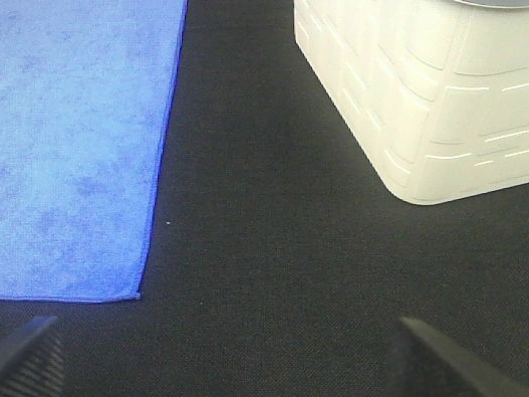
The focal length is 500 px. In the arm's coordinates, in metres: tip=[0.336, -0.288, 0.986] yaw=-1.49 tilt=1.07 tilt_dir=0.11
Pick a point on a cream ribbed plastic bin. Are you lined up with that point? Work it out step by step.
Cream ribbed plastic bin: pixel (427, 101)
Spot straight below the gripper: below the picture
Gap right in the picture ≈ 0.130 m
Gap up in the picture ≈ 0.217 m
Picture right, in the arm's axes = (cos(yaw), sin(yaw)) = (cos(-1.49), sin(-1.49)) = (0.081, -0.997)
Picture up, in the arm's axes = (-sin(yaw), cos(yaw)) = (0.997, 0.081)
Move = gap right × picture right + gap up × picture up = 0.130 × (0.081, -0.997) + 0.217 × (0.997, 0.081) = (0.227, -0.112) m
New position = tip + move = (0.336, -0.288) + (0.227, -0.112) = (0.563, -0.400) m
Distance to move = √(0.227² + (-0.112)²) = 0.253 m
Lined up (within 0.02 m)? 0.253 ≥ 0.02, so no
